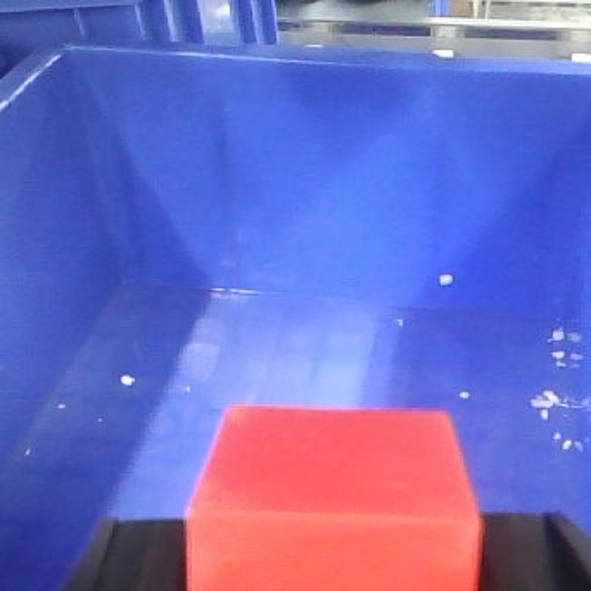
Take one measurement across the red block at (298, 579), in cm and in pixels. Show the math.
Real span ≈ 3.4 cm
Endpoints: (188, 575), (475, 586)
Span in the image = √((475 - 188)² + (586 - 575)²) = 287 px
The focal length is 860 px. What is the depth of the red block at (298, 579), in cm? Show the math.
Depth = focal length × real span / span in the image = 860 × 3.4 / 287 = 10.2 cm
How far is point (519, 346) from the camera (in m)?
0.530
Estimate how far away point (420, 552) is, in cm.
10.1
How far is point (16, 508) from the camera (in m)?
0.438
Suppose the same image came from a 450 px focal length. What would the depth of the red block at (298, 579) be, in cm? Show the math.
Depth = focal length × real span / span in the image = 450 × 3.4 / 287 = 5.3 cm
